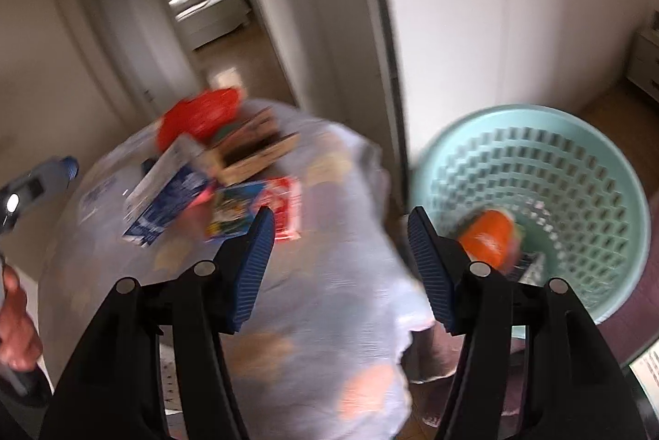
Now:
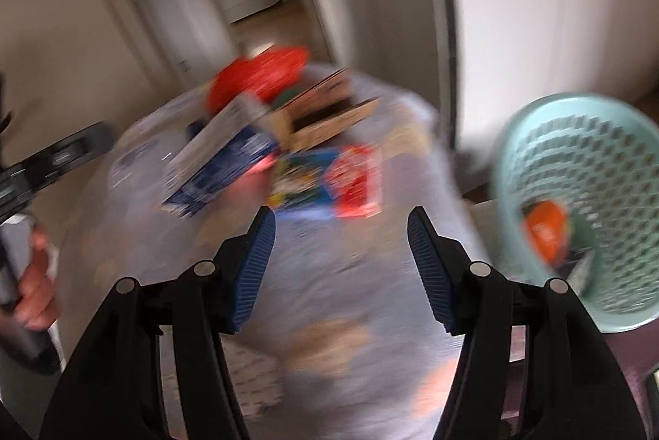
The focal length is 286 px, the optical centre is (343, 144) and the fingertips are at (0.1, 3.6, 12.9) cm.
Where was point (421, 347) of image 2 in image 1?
[340, 355]
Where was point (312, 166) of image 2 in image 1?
[242, 198]
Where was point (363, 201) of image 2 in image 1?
[284, 228]
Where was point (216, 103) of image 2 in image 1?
[164, 143]
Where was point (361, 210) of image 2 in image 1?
[284, 235]
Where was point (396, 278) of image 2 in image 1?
[316, 294]
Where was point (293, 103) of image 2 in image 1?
[225, 142]
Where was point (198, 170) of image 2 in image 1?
[149, 205]
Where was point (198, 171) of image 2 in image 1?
[149, 206]
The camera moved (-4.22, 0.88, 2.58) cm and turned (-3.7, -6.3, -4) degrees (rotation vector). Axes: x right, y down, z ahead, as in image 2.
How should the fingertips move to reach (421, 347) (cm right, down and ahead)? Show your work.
Match in image 1: (340, 355)
Lens distortion: too large to triangulate
Estimated depth: about 13.6 cm
Right of the camera: about 4.7 cm
Down from the camera: about 12.3 cm
Offset = (right, down, depth) - fingertips = (4.7, 12.3, 13.6) - (0.1, 3.6, 12.9) = (4.6, 8.7, 0.7) cm
Between the fingers? no
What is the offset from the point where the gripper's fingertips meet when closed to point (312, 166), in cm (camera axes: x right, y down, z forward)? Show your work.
Match in image 1: (242, 198)
Lens distortion: too large to triangulate
Estimated depth: about 23.4 cm
Right of the camera = (x - centre x) * depth / focal length = (312 - 343) * 23.4 / 286 = -2.5 cm
Down from the camera = (y - centre y) * depth / focal length = (166 - 144) * 23.4 / 286 = 1.8 cm
Offset = (right, down, depth) - fingertips = (-2.5, 1.8, 23.4) - (0.1, 3.6, 12.9) = (-2.6, -1.8, 10.5) cm
Between the fingers? no
